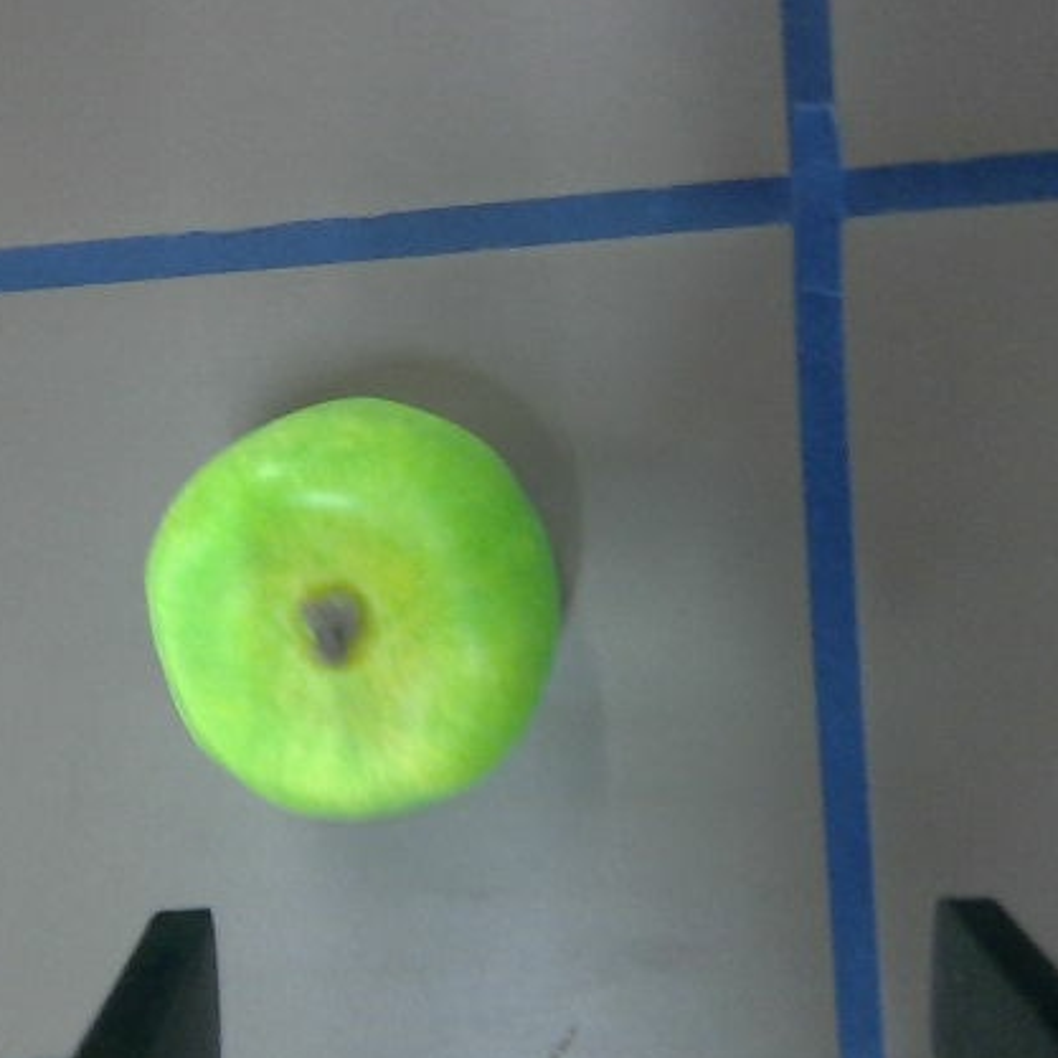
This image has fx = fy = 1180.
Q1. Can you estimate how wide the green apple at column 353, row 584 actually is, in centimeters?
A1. 7.8 cm

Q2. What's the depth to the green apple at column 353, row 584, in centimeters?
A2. 21.6 cm

